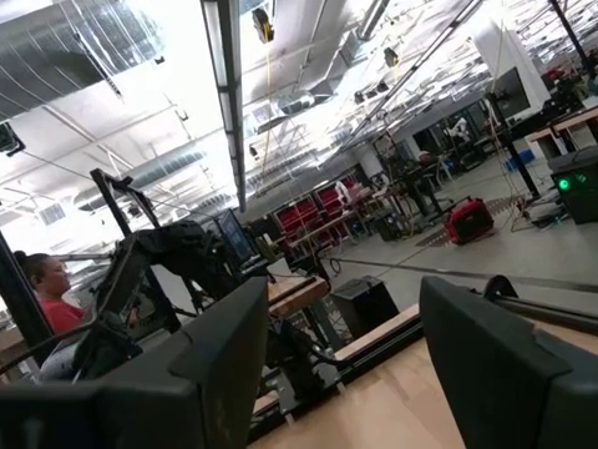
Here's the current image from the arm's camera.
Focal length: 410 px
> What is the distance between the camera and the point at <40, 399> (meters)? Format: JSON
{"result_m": 0.04}
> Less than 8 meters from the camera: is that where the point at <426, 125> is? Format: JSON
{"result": true}
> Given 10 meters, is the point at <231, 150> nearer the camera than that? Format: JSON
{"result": true}
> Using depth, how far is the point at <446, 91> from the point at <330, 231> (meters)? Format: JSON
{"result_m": 2.52}
